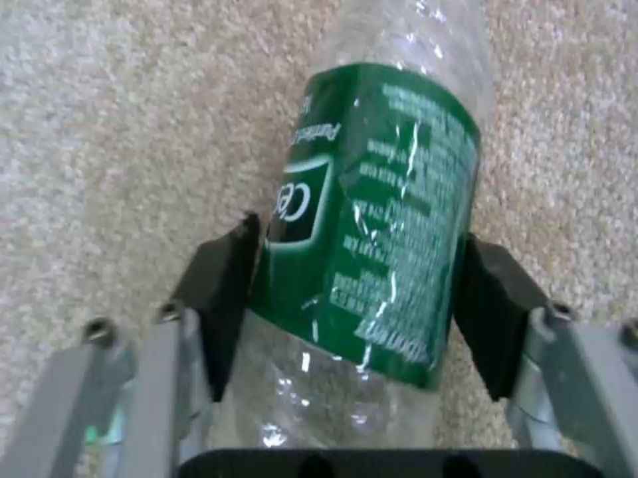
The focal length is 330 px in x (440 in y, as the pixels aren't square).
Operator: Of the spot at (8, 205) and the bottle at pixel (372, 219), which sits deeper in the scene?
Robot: spot at (8, 205)
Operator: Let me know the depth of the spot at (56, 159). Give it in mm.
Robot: 130
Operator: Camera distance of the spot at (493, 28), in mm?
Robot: 145
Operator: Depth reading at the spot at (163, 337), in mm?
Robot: 73
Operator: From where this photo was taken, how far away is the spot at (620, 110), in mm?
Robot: 141
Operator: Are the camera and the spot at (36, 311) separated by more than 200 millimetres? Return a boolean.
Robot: false
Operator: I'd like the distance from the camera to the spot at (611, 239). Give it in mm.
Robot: 133
